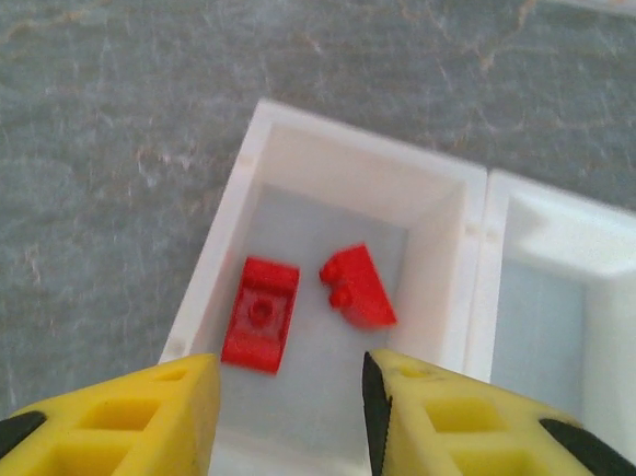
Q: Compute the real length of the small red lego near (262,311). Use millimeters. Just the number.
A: 58
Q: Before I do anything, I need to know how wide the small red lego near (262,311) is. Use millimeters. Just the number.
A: 31
